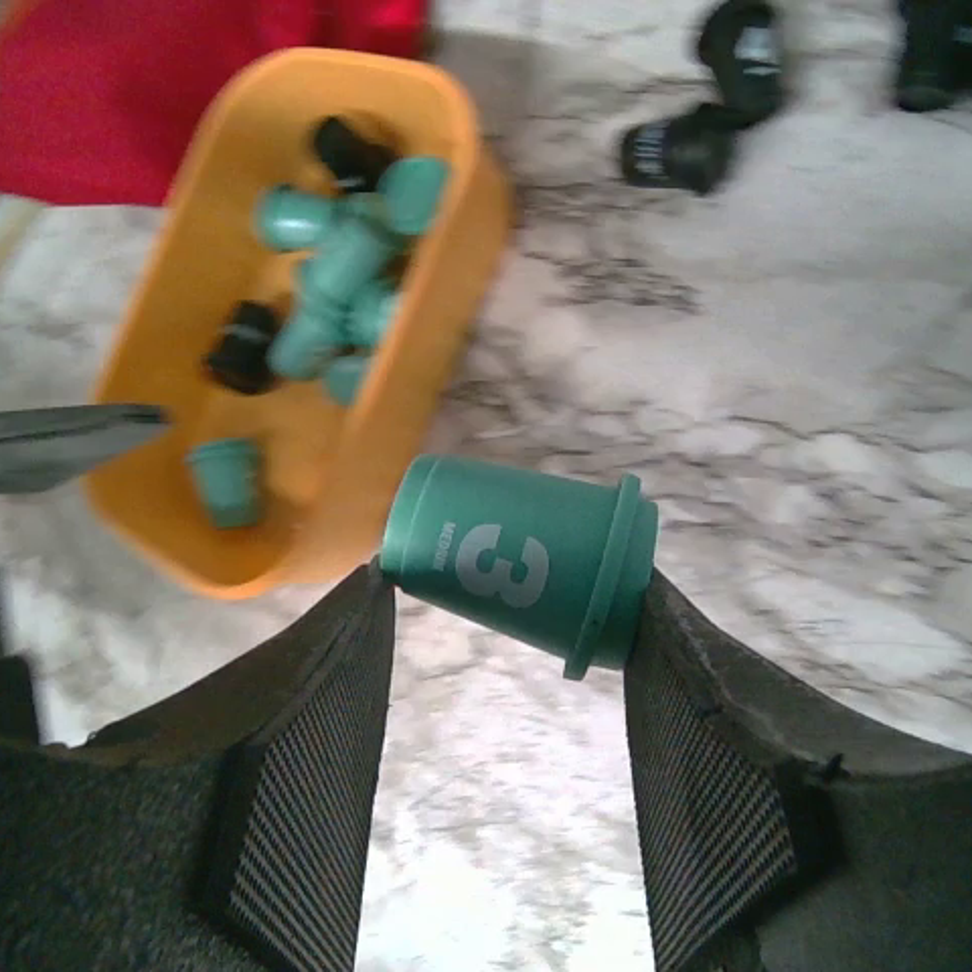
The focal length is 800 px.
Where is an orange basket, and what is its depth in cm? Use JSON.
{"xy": [339, 460], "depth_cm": 31.5}
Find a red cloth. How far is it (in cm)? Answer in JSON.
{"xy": [104, 86], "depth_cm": 42.0}
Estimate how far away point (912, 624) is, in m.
0.276
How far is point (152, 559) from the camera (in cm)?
34.8
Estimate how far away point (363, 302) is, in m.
0.362
